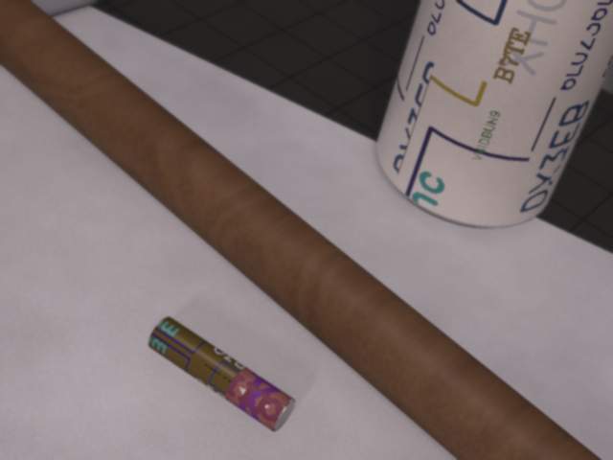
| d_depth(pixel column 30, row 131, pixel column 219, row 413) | 72 millimetres |
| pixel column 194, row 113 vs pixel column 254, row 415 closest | pixel column 254, row 415 |
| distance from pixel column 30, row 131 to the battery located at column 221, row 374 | 126 millimetres |
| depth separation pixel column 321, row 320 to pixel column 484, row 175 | 50 millimetres |
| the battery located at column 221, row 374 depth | 293 millimetres |
